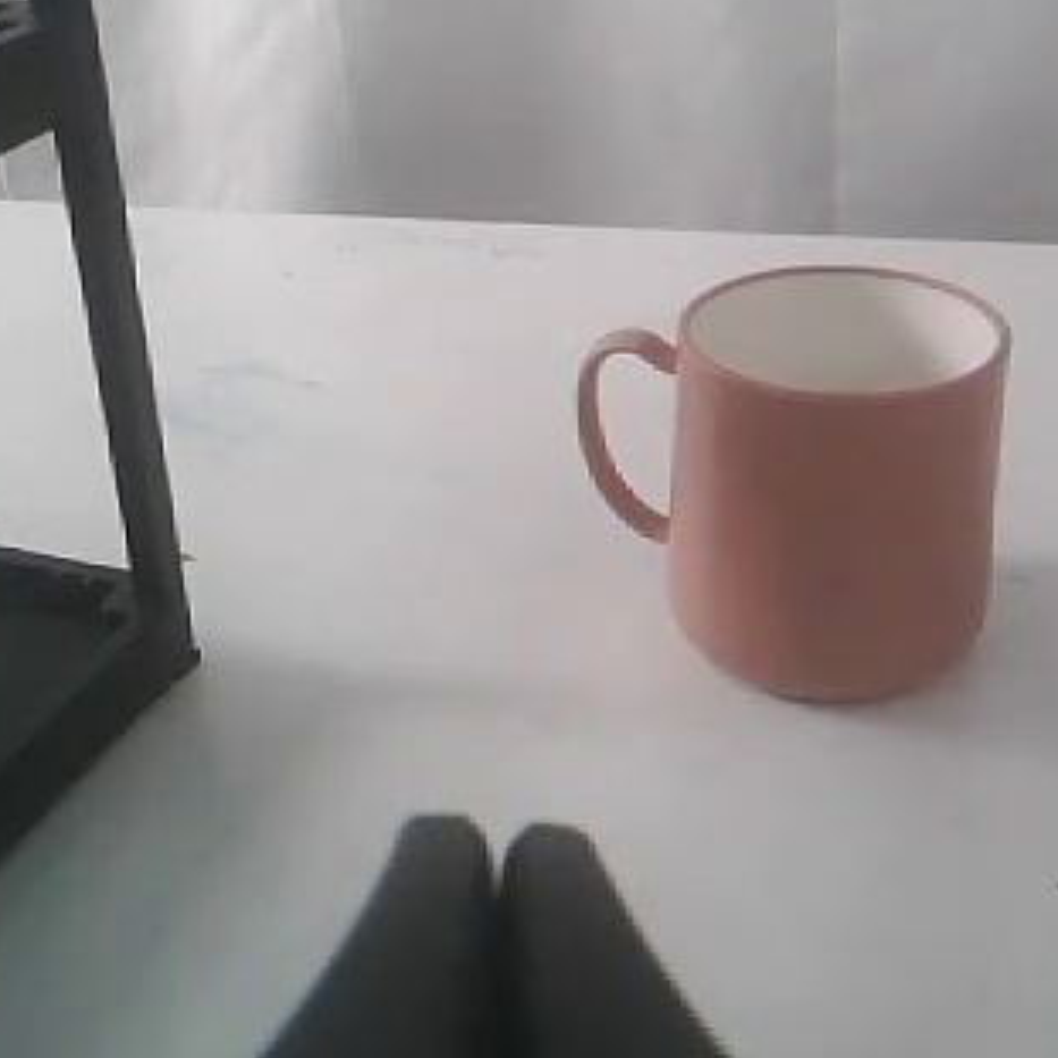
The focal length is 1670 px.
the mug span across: 0.112 m
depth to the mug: 0.399 m
